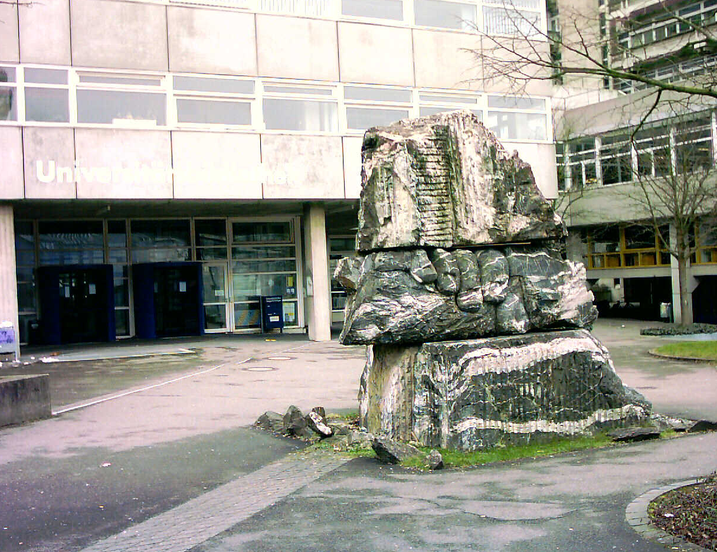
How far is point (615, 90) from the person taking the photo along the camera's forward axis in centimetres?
3262

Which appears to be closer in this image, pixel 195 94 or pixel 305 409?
pixel 305 409

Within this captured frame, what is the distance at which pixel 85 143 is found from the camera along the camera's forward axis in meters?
19.9

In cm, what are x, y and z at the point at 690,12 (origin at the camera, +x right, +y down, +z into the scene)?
(1309, -1037, 3226)

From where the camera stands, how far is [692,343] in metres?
19.9

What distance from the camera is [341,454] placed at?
8.71m

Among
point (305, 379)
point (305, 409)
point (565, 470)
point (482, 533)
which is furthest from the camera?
point (305, 379)

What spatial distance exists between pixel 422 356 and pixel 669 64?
3.65 metres

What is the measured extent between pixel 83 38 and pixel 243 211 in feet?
26.0

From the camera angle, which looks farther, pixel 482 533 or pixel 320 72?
pixel 320 72

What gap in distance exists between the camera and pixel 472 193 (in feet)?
29.3

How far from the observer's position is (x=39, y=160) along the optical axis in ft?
63.7

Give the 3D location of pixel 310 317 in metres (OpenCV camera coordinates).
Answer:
(-1.40, 1.21, 24.02)

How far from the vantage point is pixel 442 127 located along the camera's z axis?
29.4 ft

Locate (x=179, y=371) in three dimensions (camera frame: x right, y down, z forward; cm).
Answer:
(-370, 196, 1694)

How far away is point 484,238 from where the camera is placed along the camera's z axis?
353 inches

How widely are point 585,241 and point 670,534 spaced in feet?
103

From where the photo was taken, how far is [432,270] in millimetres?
8646

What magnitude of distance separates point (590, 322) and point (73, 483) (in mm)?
5762

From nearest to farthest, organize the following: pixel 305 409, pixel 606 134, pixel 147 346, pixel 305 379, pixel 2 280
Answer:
pixel 305 409
pixel 305 379
pixel 2 280
pixel 147 346
pixel 606 134

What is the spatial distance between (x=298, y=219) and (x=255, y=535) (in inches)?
920

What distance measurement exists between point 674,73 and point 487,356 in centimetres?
330

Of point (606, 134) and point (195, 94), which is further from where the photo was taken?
point (606, 134)
